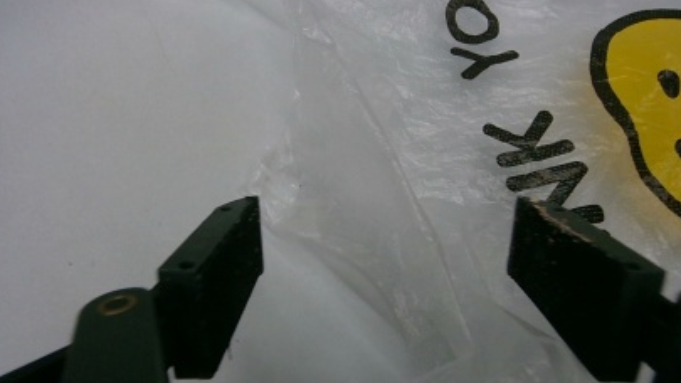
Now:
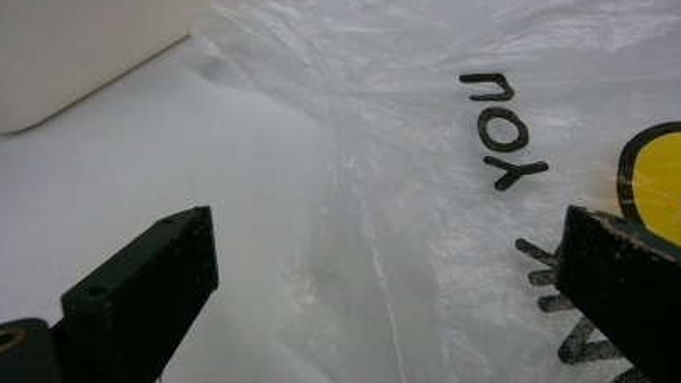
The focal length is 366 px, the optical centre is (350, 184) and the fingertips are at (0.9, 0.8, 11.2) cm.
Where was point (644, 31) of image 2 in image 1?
out of view
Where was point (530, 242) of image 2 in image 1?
[498, 127]
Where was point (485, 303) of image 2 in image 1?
[451, 185]
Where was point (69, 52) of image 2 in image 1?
out of view
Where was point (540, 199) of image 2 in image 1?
[509, 85]
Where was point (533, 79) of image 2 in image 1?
out of view
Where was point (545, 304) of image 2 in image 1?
[513, 184]
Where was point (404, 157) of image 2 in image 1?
[365, 44]
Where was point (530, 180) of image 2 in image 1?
[499, 68]
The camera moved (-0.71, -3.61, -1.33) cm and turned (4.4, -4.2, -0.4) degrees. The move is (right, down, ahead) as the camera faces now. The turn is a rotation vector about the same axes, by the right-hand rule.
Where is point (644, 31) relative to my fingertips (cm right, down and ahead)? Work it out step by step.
Match in image 1: out of view, so can't triangulate
Depth ≈ 21.8 cm
Right of the camera ≈ 17.7 cm
Down from the camera ≈ -9.3 cm
From the fingertips = (right, down, depth) - fingertips = (17.7, -9.3, 21.8) - (0.9, 0.8, 11.2) = (16.8, -10.1, 10.6) cm
Is that point where the fingertips would close? no
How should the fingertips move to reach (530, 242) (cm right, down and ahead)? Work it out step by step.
Match in image 1: (498, 127)
Lens distortion: small
Without the rotation = (498, 127) rotated by (-4.4, 4.2, 0.4) degrees = (529, 155)
Disparity in y = 155 - 242 = -87 px
Pixels from centre = 155 - 184 = -29 px
Depth = (focal length × move down - pixels from centre × move ahead) / disparity = (366 × (-3.61) - (-29) × (-1.33)) / (-87) = (-1321.26 - 38.57) / (-87) = -1359.83 / (-87) = 15.6 cm
Right of the camera = (x - centre x) × depth / focal length = (530 - 350) × 15.6 / 366 = 7.7 cm
Down from the camera = (y - centre y) × depth / focal length = (242 - 184) × 15.6 / 366 = 2.5 cm
From the fingertips = (right, down, depth) - fingertips = (7.7, 2.5, 15.6) - (0.9, 0.8, 11.2) = (6.8, 1.7, 4.4) cm
Is that point where the fingertips would close? no
